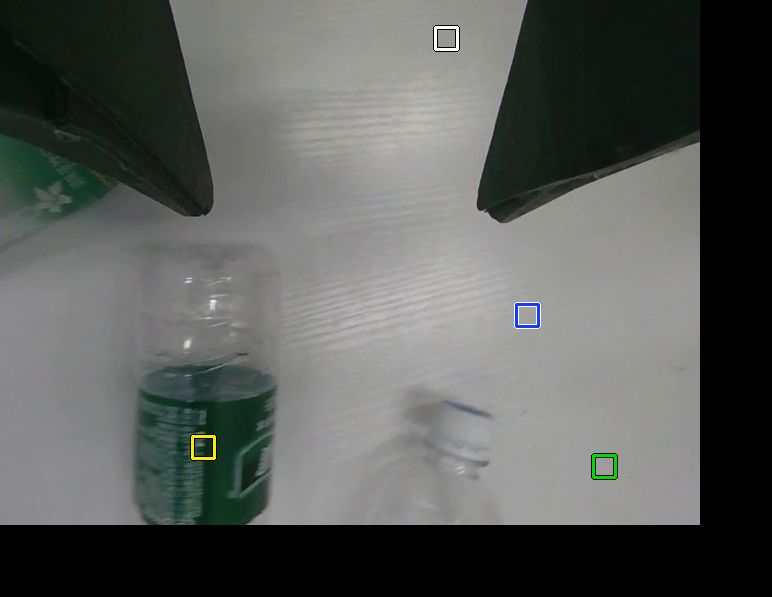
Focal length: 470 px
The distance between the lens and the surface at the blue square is 27.7cm.
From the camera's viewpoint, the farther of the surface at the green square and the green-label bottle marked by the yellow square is the surface at the green square.
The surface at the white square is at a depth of 27.0cm.
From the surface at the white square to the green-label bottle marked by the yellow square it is 24.6cm.
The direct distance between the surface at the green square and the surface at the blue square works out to 10.5cm.
